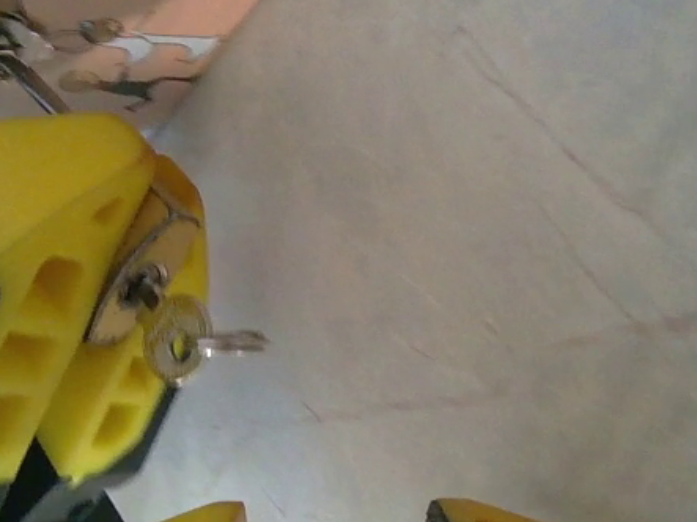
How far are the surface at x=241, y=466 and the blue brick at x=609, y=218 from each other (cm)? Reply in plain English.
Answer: This photo doesn't show any blue brick.
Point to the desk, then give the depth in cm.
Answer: x=540, y=205, 9.3 centimetres
